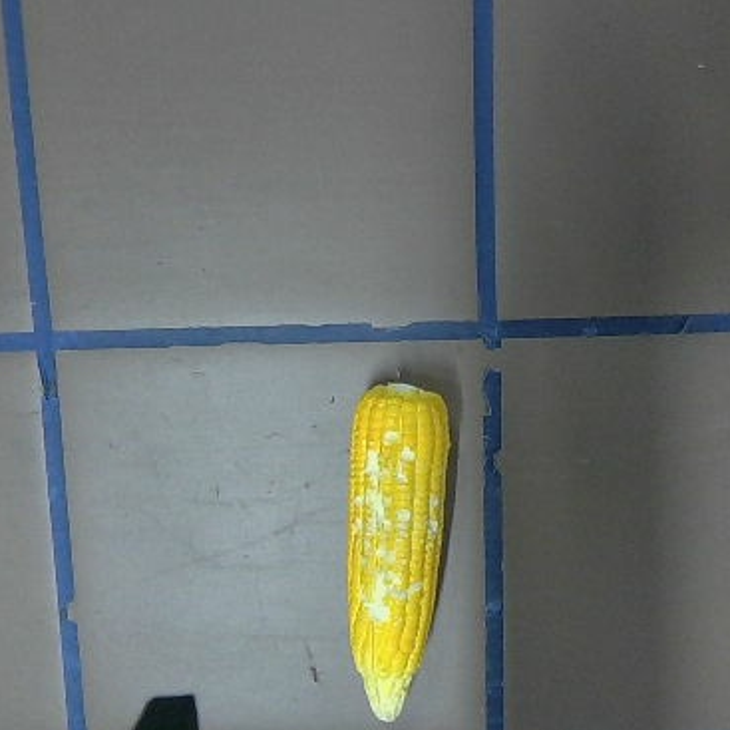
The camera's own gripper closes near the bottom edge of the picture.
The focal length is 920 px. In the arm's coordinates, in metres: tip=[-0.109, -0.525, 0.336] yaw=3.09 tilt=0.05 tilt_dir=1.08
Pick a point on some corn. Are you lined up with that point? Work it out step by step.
Corn: pixel (402, 420)
Going straight down, the gripper lands at: (439, 405)
Offset right in the picture ~ -0.019 m
Offset up in the picture ~ -0.005 m
Picture right, in the arm's axes = (cos(yaw), sin(yaw)) = (cos(3.09), sin(3.09)) = (-0.999, 0.052)
Picture up, in the arm's axes = (-sin(yaw), cos(yaw)) = (-0.052, -0.999)
Move = offset right * picture right + offset up * picture up = -0.019 * (-0.999, 0.052) + (-0.005) * (-0.052, -0.999) = (0.019, 0.004) m
Goal = tip + move = (-0.109, -0.525) + (0.019, 0.004) = (-0.090, -0.521) m
Distance to move = sqrt(0.019**2 + 0.004**2) = 0.019 m
Lined up (within 0.02 m)? 0.019 < 0.02, so yes
